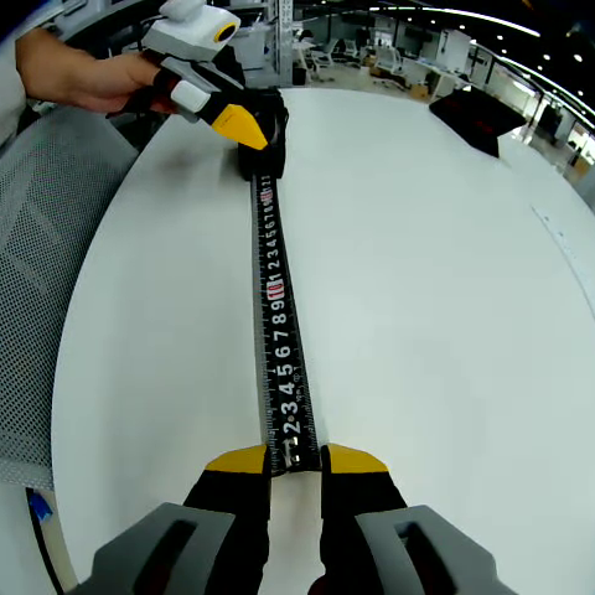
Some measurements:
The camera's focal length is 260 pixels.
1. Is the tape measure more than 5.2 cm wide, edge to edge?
No
